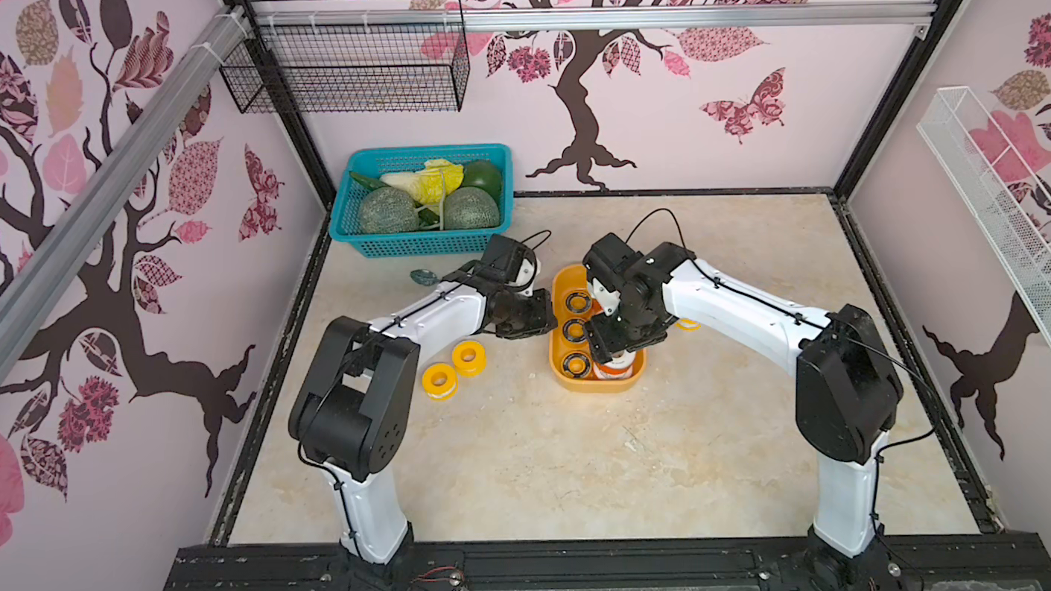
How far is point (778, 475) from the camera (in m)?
0.84
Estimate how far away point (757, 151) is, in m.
1.20
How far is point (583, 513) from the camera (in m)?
0.81
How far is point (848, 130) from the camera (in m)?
1.17
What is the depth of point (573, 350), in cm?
97.1
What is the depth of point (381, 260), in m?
1.11
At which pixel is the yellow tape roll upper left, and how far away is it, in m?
(470, 358), 0.962 m
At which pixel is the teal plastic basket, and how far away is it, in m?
(349, 234), 1.087 m
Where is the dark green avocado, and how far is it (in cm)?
(484, 174), 115.8 cm
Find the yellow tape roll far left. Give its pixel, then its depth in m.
(439, 382), 0.932 m
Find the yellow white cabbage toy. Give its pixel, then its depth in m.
(428, 186), 1.131 m
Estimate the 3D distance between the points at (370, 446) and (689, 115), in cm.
91.7
